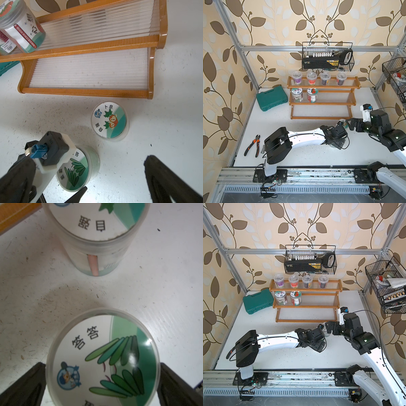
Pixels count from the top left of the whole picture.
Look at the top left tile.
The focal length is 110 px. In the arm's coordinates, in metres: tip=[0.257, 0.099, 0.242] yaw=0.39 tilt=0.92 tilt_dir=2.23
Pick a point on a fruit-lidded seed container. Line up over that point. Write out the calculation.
Fruit-lidded seed container: at (109, 121)
Spot straight below the gripper: (117, 156)
Offset right in the image: about -0.002 m
Offset up in the image: about 0.067 m
Image right, in the arm's axes = (cos(yaw), sin(yaw)) = (cos(0.39), sin(0.39)) = (0.925, 0.380)
Image up, in the arm's axes = (-sin(yaw), cos(yaw)) = (-0.380, 0.925)
Move = offset right * image right + offset up * image up = -0.002 * (0.925, 0.380) + 0.067 * (-0.380, 0.925) = (-0.027, 0.061) m
Target = tip + move = (0.257, 0.099) + (-0.027, 0.061) = (0.230, 0.160) m
Distance to move = sqrt((-0.027)^2 + 0.061^2) = 0.067 m
Lined up to begin with (within 0.02 m)? 0.067 >= 0.02, so no
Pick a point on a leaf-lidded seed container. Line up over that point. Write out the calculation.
Leaf-lidded seed container: at (76, 169)
Spot straight below the gripper: (117, 156)
Offset right in the image: about -0.077 m
Offset up in the image: about -0.024 m
Image right, in the arm's axes = (cos(yaw), sin(yaw)) = (cos(0.39), sin(0.39)) = (0.925, 0.380)
Image up, in the arm's axes = (-sin(yaw), cos(yaw)) = (-0.380, 0.925)
Move = offset right * image right + offset up * image up = -0.077 * (0.925, 0.380) + (-0.024) * (-0.380, 0.925) = (-0.062, -0.051) m
Target = tip + move = (0.257, 0.099) + (-0.062, -0.051) = (0.195, 0.048) m
Distance to move = sqrt((-0.062)^2 + (-0.051)^2) = 0.080 m
Lined up to begin with (within 0.02 m)? 0.080 >= 0.02, so no
